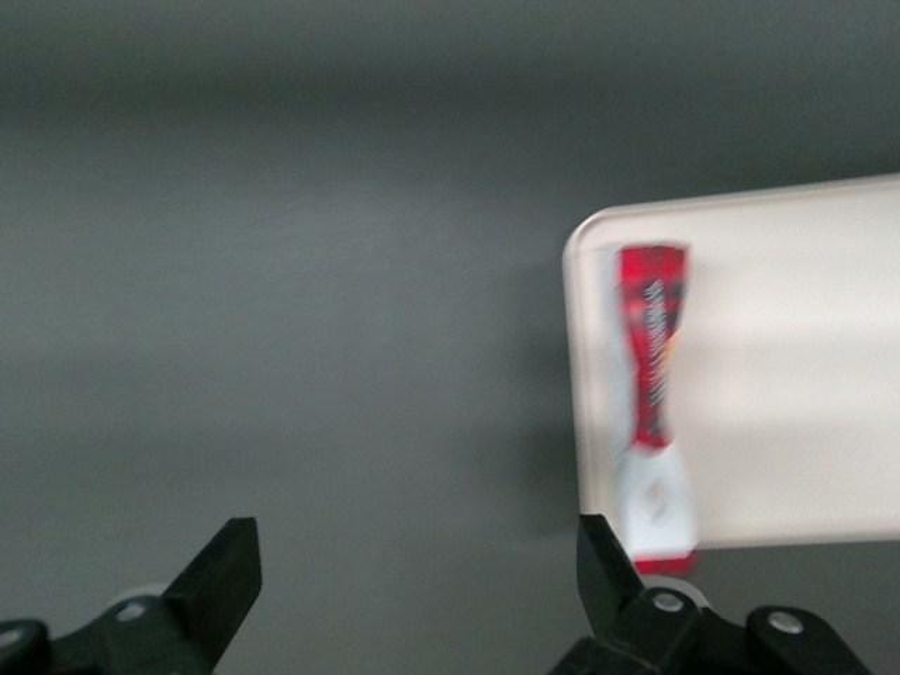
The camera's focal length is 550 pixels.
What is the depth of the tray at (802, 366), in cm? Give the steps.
Real size ≈ 27.9 cm
Opposite edges: (730, 194), (747, 545)
Size in pixels = √((747 - 730)² + (545 - 194)²) = 351 px
Depth = focal length · real size / size in pixels = 550 · 27.9 / 351 = 43.7 cm
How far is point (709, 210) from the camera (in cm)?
40.4
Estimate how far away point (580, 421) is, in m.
0.439
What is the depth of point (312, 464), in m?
0.467
